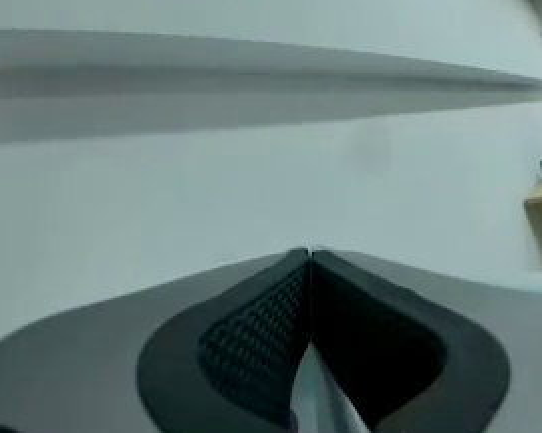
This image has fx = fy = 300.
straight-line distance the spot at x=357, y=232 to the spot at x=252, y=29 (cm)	60
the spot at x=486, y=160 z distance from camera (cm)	128
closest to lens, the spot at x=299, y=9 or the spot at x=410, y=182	spot at x=299, y=9
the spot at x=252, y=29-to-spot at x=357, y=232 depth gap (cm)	29
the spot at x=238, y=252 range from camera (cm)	69
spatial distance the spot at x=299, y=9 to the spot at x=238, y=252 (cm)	60
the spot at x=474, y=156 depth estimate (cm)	122
